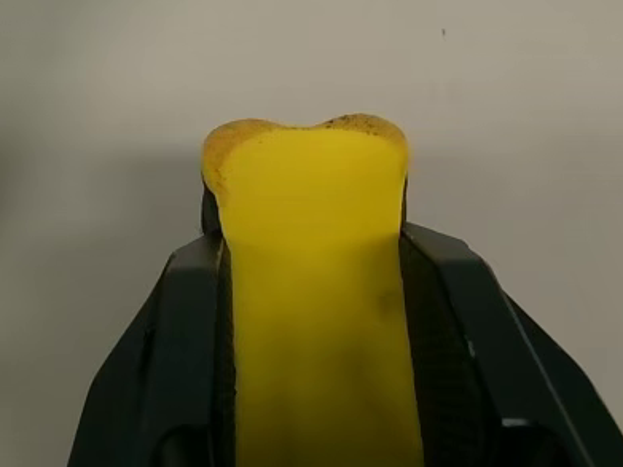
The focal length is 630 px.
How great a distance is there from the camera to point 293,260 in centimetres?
9.1

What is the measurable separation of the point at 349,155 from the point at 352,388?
35 mm

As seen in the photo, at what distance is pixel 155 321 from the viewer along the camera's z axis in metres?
0.072

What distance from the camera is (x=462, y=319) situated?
7.3 centimetres

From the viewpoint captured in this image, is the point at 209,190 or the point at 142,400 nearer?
the point at 142,400

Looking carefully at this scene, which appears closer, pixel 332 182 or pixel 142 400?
pixel 142 400

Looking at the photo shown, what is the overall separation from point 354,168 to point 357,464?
0.139 feet

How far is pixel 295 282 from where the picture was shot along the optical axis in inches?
3.55

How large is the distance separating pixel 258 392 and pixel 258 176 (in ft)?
0.105

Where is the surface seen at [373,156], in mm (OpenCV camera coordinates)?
(10, -12, 99)

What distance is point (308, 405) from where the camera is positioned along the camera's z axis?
3.34 inches

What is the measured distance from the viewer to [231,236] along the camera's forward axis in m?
0.092

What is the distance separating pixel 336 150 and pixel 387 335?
0.029 meters

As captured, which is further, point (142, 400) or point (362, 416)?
point (362, 416)

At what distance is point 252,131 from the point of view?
0.324 ft

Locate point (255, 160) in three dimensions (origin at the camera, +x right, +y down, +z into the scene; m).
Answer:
(-0.009, -0.011, 0.097)

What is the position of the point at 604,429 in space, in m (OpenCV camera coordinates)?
(0.029, 0.019, 0.066)

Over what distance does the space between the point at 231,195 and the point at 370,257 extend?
0.023m

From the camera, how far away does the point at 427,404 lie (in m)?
0.082

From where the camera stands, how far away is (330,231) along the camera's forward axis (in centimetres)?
9.4
